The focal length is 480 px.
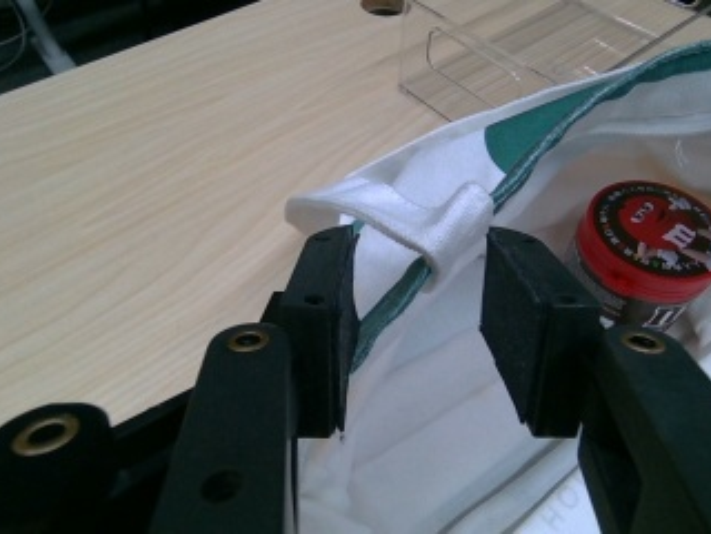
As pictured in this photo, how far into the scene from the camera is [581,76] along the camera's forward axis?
16.37 inches

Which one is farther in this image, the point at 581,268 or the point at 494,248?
the point at 581,268

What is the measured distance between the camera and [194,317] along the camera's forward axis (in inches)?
11.07

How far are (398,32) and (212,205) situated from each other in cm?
26.1

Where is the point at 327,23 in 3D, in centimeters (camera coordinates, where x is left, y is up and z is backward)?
(2.6, 23.4, -46.5)

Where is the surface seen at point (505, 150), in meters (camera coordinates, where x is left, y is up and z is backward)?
(-0.047, 0.036, -0.147)

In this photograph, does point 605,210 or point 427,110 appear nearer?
point 605,210

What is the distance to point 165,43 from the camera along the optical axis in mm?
445

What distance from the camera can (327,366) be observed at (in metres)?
0.08

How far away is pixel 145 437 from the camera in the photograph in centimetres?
7.0

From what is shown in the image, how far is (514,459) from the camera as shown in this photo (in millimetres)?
229

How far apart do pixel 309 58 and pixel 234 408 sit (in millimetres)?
421

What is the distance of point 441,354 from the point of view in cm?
26.2

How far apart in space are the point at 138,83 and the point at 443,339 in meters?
0.33

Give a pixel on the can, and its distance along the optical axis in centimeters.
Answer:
(643,248), 20.8 centimeters

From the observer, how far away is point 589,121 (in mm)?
149

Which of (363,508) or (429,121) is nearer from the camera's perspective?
(363,508)

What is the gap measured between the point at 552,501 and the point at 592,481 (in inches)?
6.08
